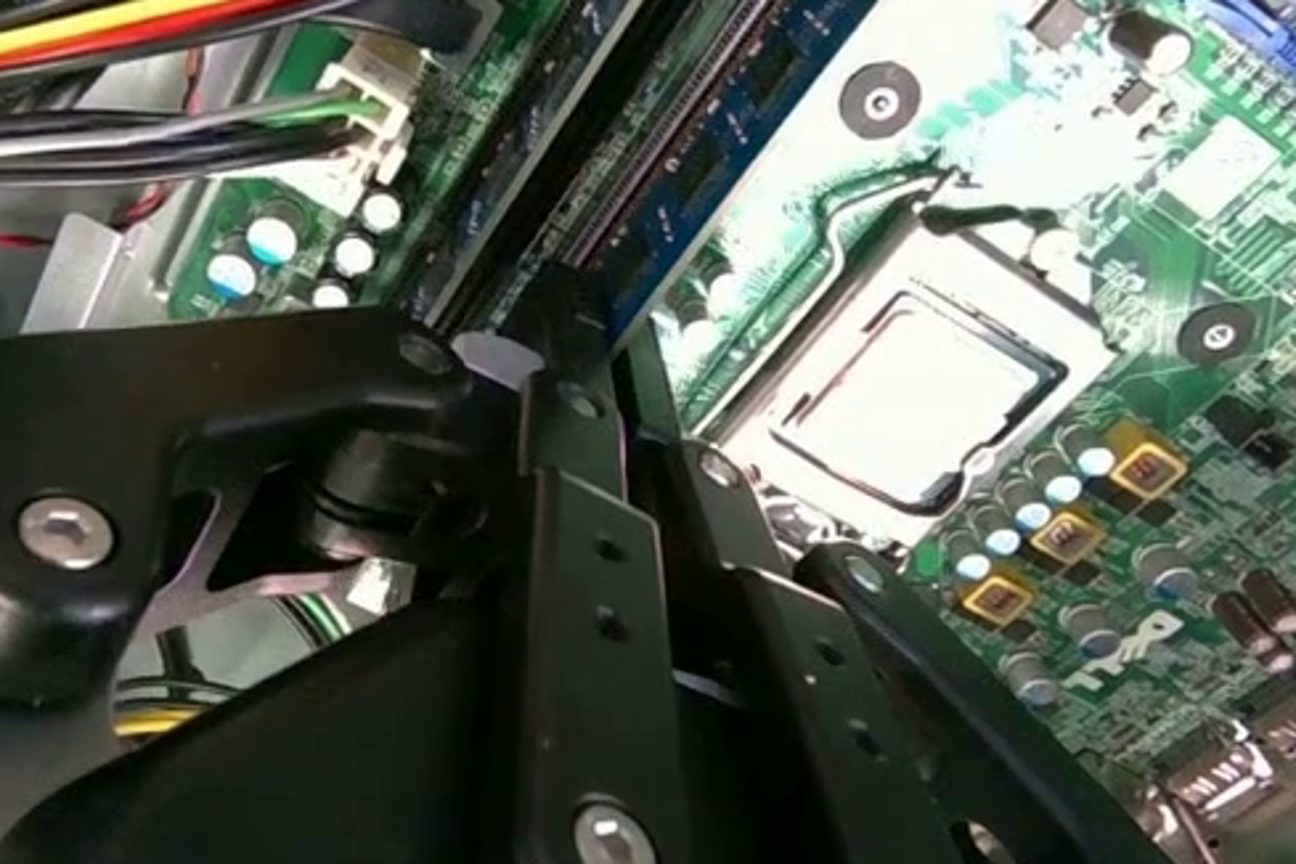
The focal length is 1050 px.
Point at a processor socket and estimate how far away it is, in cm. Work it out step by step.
Location: (891, 401)
Edges: (804, 499), (1022, 267)
Size in the image = sqrt((1022 - 804)**2 + (499 - 267)**2) = 318 px
Actual size ~ 5.4 cm
Depth = focal length * actual size / size in the image = 1050 * 5.4 / 318 = 17.8 cm
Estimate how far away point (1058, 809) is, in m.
0.092
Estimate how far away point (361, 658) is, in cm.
8.0
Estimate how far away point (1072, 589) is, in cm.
20.8
